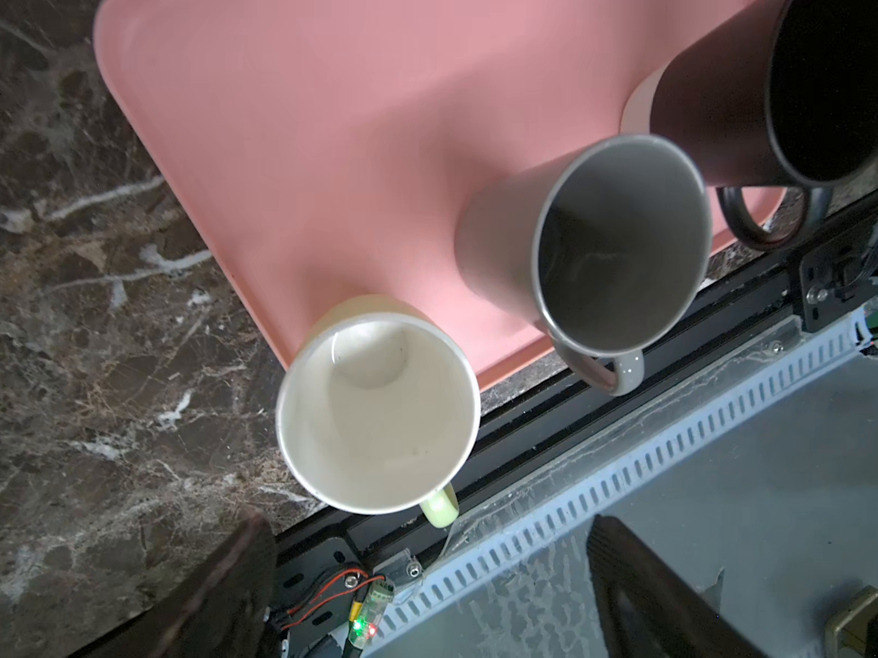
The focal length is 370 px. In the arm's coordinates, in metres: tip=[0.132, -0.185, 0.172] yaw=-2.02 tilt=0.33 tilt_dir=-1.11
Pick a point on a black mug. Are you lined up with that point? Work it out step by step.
Black mug: pixel (797, 80)
Where the gripper would land: (377, 358)
Offset right in the image ≈ 0.229 m
Offset up in the image ≈ 0.154 m
Image right, in the arm's axes = (cos(yaw), sin(yaw)) = (cos(-2.02), sin(-2.02)) = (-0.434, -0.901)
Image up, in the arm's axes = (-sin(yaw), cos(yaw)) = (0.901, -0.434)
Move = offset right × image right + offset up × image up = 0.229 × (-0.434, -0.901) + 0.154 × (0.901, -0.434) = (0.039, -0.273) m
New position = tip + move = (0.132, -0.185) + (0.039, -0.273) = (0.171, -0.458) m
Distance to move = √(0.039² + (-0.273)²) = 0.276 m
Lined up (within 0.02 m)? 0.276 ≥ 0.02, so no
